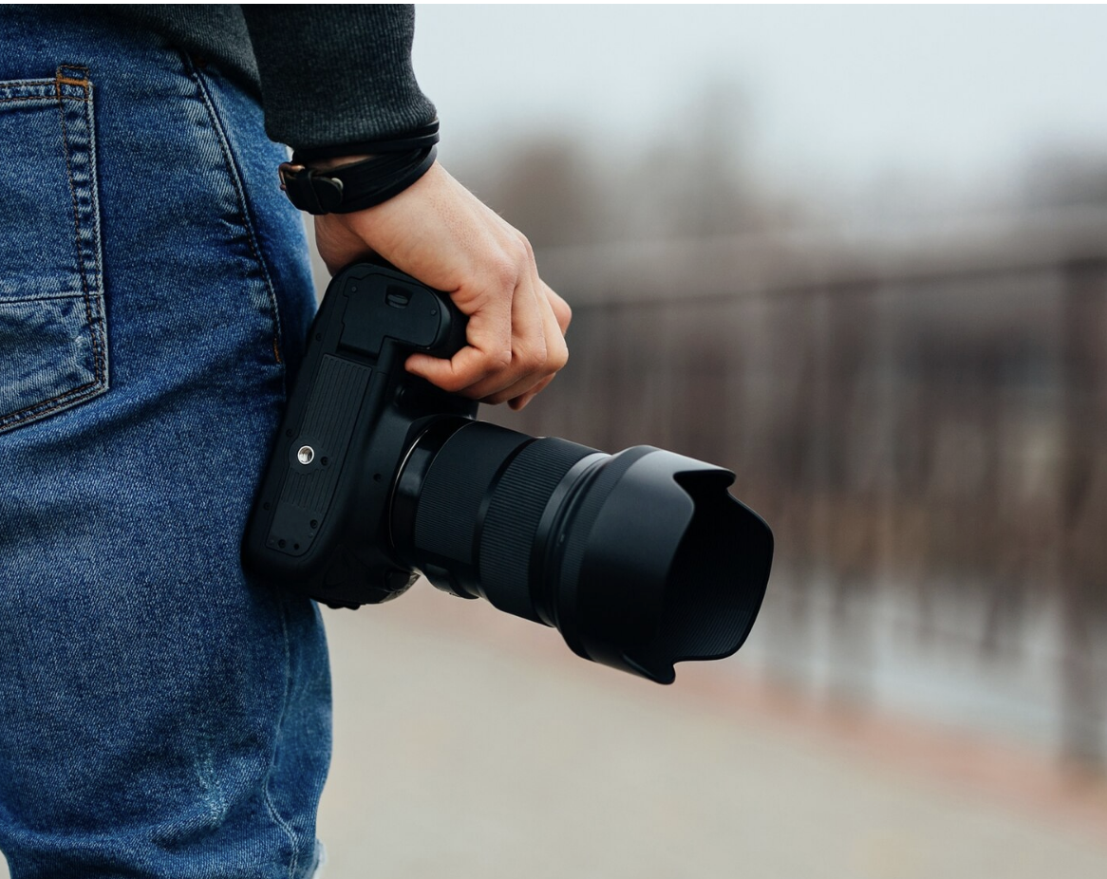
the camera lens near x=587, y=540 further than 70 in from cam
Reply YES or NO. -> NO
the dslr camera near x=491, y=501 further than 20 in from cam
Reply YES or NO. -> YES
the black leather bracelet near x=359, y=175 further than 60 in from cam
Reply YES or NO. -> NO
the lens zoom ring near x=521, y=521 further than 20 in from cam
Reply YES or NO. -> YES
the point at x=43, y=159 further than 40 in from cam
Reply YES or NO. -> NO
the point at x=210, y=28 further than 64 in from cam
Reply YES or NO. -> NO
